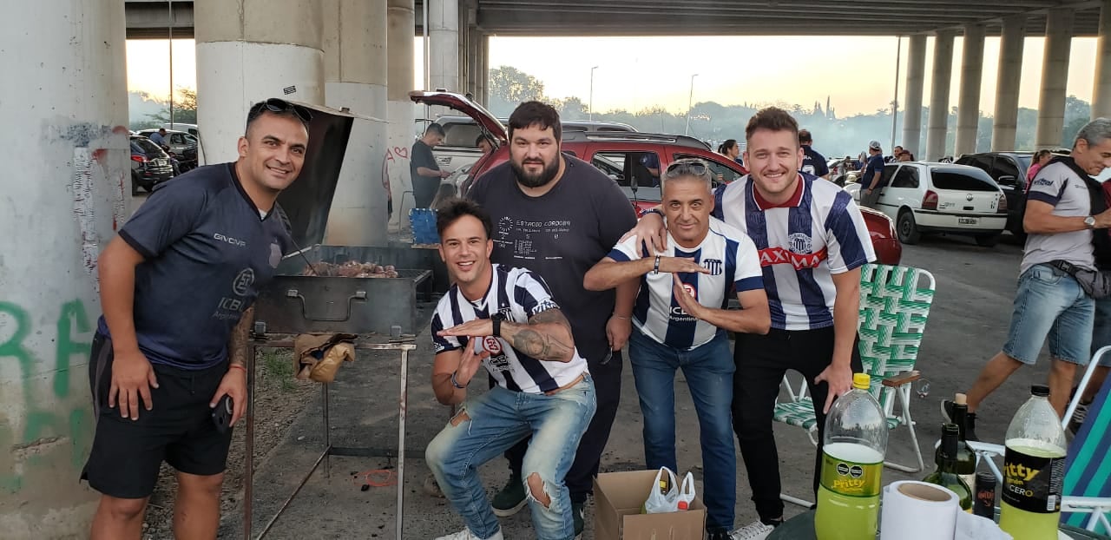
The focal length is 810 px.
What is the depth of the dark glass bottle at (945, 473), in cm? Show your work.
Edge pixels: (946, 424), (965, 511)
True size ≈ 23.2 cm
Size in pixels = √((965 − 946)² + (511 − 424)²) = 89 px
Distance = focal length × true size ÷ size in pixels = 810 × 23.2 ÷ 89 = 211.1 cm
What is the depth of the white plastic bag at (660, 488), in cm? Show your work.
Edge pixels: (661, 467), (661, 512)
True size ≈ 16.5 cm
Size in pixels = 512 − 467 = 45 px
Distance = focal length × true size ÷ size in pixels = 810 × 16.5 ÷ 45 = 297.0 cm
